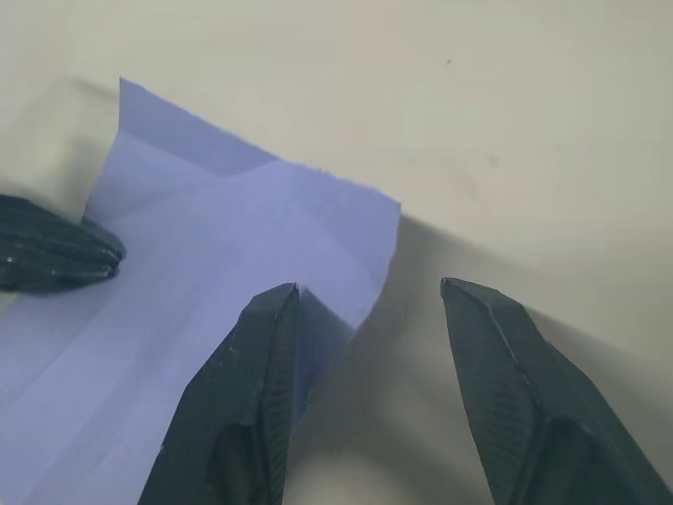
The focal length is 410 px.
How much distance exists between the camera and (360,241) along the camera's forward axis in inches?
3.92

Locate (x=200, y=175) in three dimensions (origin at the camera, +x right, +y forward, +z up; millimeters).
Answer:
(-48, 146, 26)

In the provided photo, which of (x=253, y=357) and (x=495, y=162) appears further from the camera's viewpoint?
(x=495, y=162)

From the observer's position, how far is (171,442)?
0.056 metres

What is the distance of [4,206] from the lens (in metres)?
0.144

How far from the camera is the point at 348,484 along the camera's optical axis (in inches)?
3.44

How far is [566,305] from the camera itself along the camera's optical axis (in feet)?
0.311

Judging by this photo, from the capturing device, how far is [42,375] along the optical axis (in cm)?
11.9

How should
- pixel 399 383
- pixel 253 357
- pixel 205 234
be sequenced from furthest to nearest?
pixel 205 234 → pixel 399 383 → pixel 253 357

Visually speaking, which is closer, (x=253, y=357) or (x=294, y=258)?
(x=253, y=357)

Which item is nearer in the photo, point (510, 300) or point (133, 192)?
point (510, 300)

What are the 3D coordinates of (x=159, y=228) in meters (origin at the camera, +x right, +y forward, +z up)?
(-0.063, 0.146, 0.007)

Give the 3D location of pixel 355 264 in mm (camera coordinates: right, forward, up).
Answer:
(5, 97, -3)

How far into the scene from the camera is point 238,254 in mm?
117

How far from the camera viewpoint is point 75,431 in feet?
0.349

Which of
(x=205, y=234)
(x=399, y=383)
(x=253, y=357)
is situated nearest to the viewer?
(x=253, y=357)

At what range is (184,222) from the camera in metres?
0.141

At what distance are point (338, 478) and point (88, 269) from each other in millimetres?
111

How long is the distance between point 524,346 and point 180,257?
0.344 ft

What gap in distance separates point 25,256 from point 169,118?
2.77 inches

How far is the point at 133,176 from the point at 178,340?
0.242 feet

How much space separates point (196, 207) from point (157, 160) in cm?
2.8
